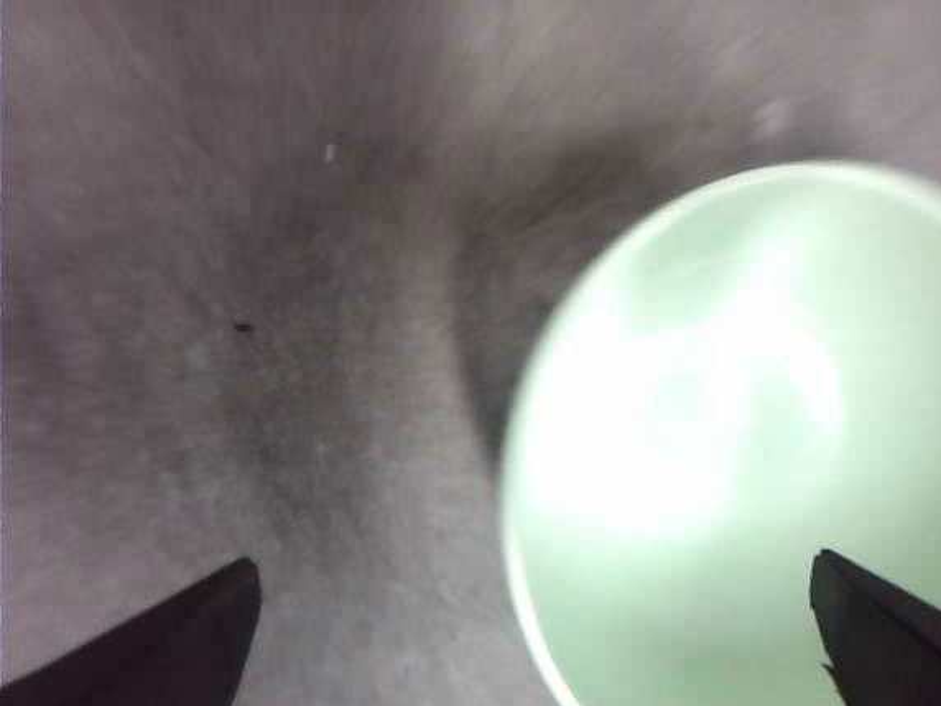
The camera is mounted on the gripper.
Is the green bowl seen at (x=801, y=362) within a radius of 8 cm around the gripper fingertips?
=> no
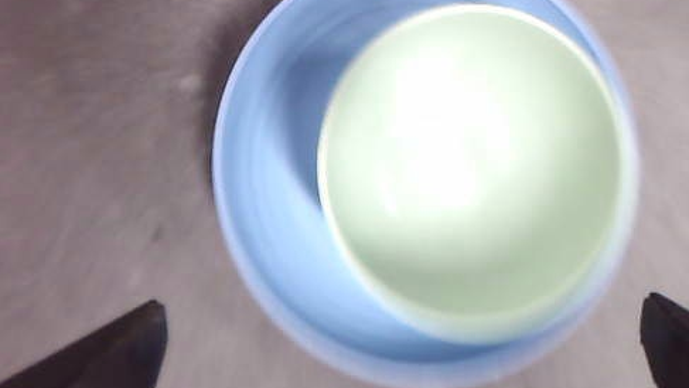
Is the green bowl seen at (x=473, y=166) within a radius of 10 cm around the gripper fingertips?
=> no
